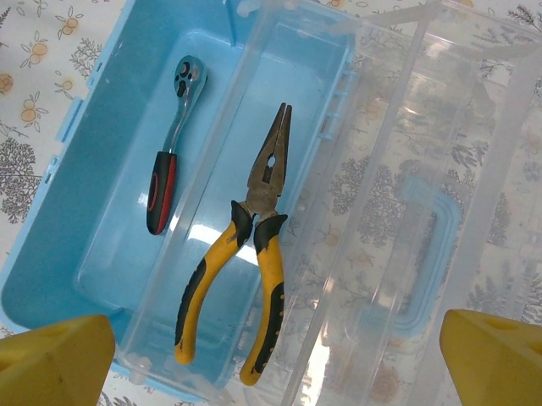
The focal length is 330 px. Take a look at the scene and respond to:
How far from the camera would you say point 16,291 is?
209mm

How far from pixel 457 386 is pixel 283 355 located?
0.198 m

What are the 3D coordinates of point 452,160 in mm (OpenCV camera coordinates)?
(155, -37, 284)

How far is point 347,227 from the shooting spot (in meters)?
0.277

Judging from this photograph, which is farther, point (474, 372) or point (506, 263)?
point (506, 263)

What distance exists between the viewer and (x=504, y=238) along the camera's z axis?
27.7 cm

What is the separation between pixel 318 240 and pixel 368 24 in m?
0.161

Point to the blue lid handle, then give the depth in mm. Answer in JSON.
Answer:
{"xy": [437, 260], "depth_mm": 275}

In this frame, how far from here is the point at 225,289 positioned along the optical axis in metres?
0.271

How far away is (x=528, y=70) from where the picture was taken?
0.166m

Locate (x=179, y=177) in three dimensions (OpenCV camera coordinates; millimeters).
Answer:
(-79, -22, 279)

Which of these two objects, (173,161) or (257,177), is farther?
(173,161)

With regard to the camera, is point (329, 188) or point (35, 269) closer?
point (35, 269)

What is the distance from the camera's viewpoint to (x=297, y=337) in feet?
0.879

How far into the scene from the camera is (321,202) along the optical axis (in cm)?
28.0

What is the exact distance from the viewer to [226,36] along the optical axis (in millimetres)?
287

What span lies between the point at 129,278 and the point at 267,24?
21.8 centimetres

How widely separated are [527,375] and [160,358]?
180 millimetres
